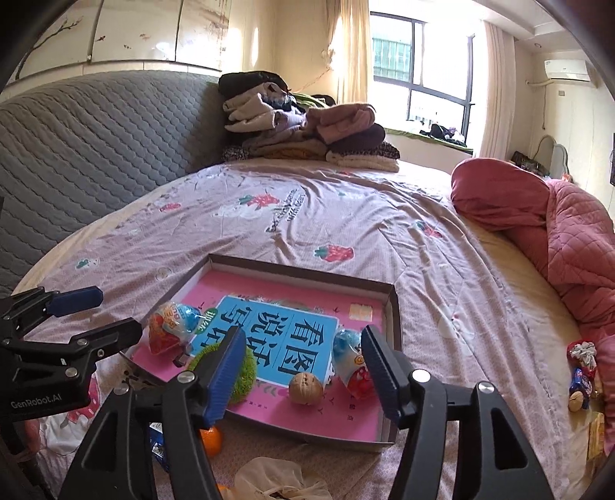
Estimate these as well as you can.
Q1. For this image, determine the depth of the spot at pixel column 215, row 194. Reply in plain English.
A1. About 25.9 in from the camera.

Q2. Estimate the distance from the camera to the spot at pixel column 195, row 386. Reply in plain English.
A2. Roughly 2.7 in.

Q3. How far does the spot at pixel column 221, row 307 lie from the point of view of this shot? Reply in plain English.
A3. 12.4 in.

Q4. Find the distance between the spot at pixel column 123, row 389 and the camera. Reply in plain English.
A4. Depth: 2.3 in.

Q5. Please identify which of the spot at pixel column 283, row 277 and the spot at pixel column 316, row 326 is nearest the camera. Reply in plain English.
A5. That's the spot at pixel column 316, row 326.

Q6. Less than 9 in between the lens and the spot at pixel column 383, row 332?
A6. No.

